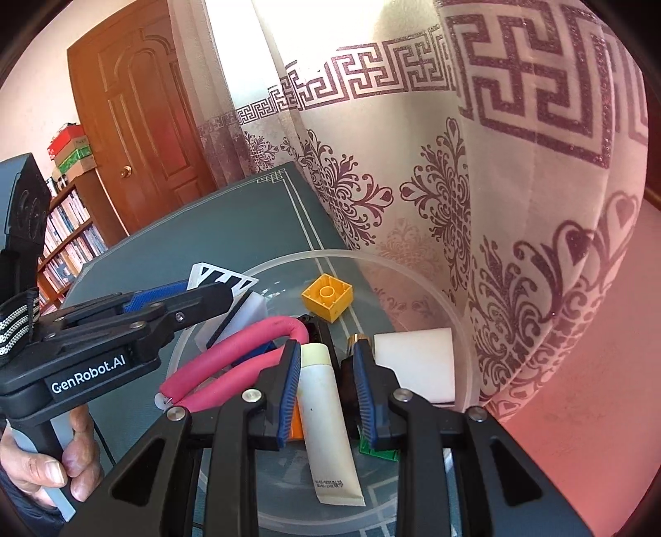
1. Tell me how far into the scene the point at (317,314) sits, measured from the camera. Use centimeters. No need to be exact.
21
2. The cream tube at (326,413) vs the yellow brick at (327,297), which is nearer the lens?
cream tube
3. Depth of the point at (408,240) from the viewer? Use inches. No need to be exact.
10
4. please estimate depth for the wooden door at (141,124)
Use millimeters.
917
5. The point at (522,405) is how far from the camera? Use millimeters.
133
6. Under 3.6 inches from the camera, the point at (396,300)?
No
